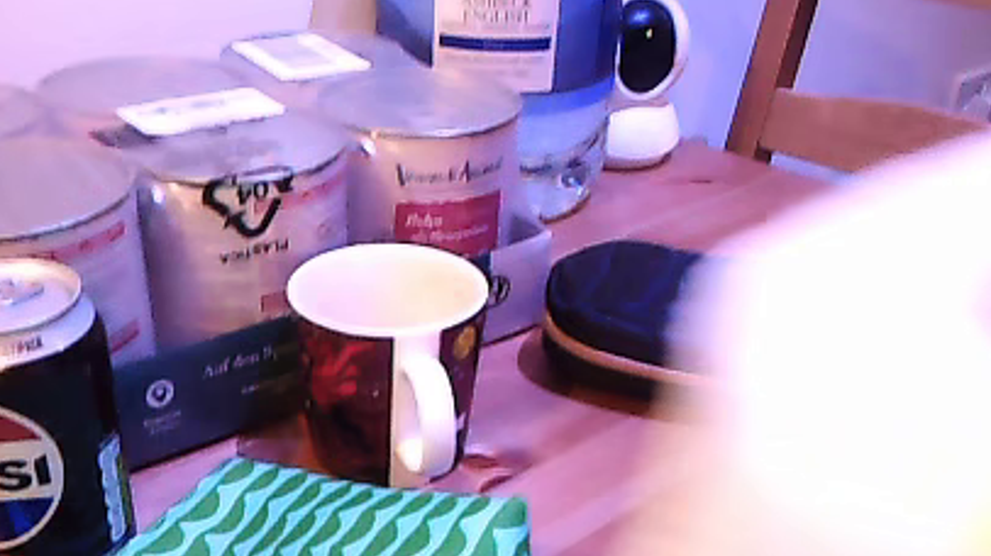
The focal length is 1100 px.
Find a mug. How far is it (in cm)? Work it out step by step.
Location: (389, 313)
Opposite edges: (303, 365), (477, 365)
Size in the image = 477 - 303 = 174 px
Physical size ≈ 7.0 cm
Depth = focal length * physical size / size in the image = 1100 * 7.0 / 174 = 44.3 cm
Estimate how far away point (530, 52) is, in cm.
63.4
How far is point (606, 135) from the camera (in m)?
0.72
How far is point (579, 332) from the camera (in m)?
0.52
